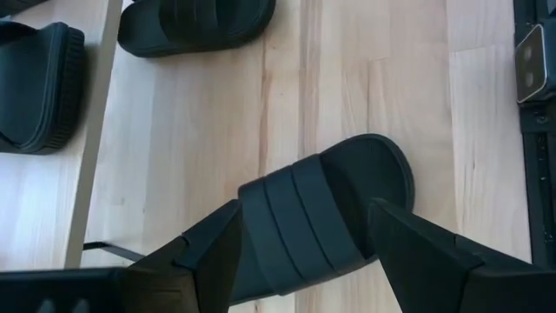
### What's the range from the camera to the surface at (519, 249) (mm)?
About 201 mm

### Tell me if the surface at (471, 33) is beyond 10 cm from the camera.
Yep

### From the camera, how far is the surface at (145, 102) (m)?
About 0.407 m

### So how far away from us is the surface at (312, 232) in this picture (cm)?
About 22.8 cm

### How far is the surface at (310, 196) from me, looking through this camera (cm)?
About 22.9 cm

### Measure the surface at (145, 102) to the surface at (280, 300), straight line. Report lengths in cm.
About 32.3 cm

